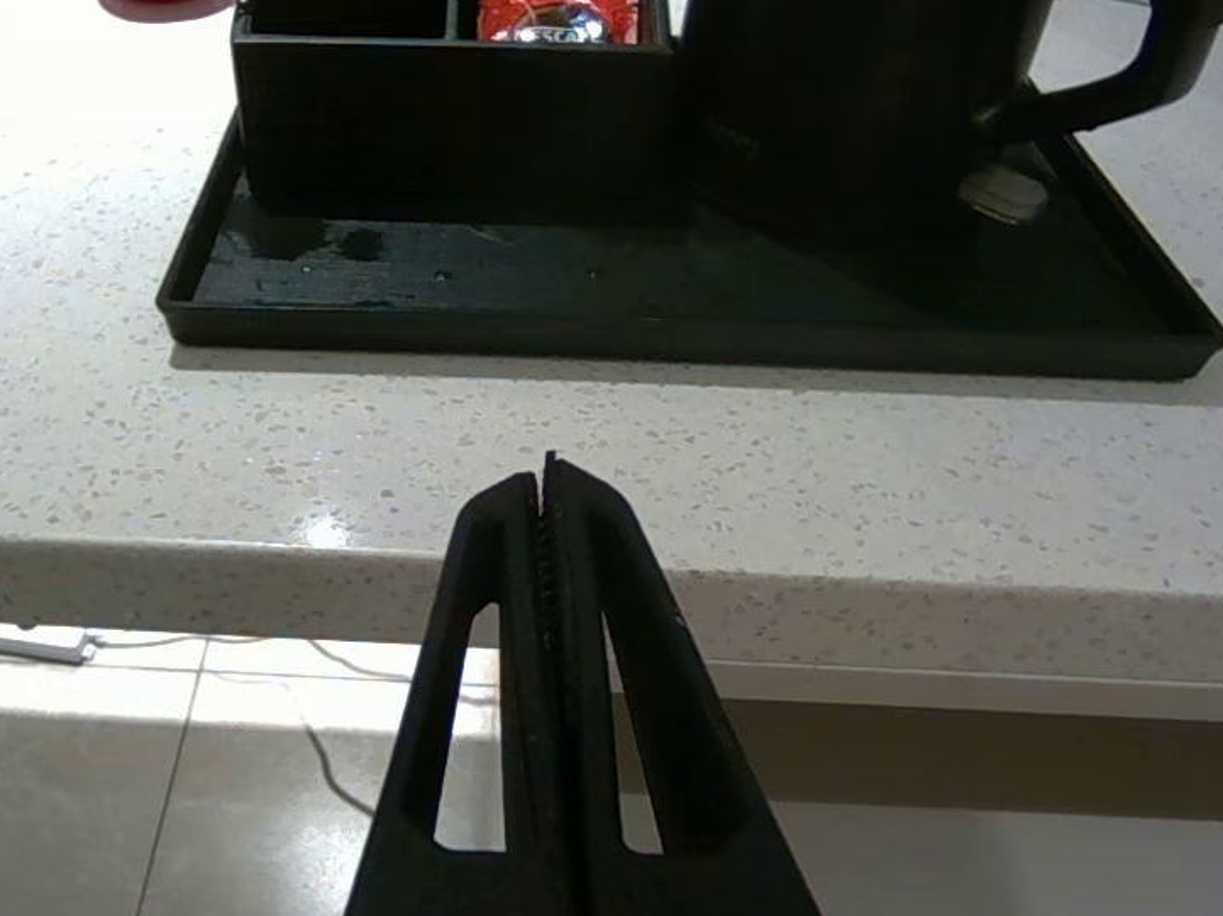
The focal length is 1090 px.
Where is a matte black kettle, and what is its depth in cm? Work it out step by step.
Pixel: (859, 33)
Edge pixels: (683, 85), (1191, 85)
Span in pixels = 1191 - 683 = 508 px
Physical span: about 16.7 cm
Distance from the camera = focal length * physical span / span in pixels = 1090 * 16.7 / 508 = 35.8 cm
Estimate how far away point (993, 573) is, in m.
0.29
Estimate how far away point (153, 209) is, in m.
0.41
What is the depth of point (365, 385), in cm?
34.3
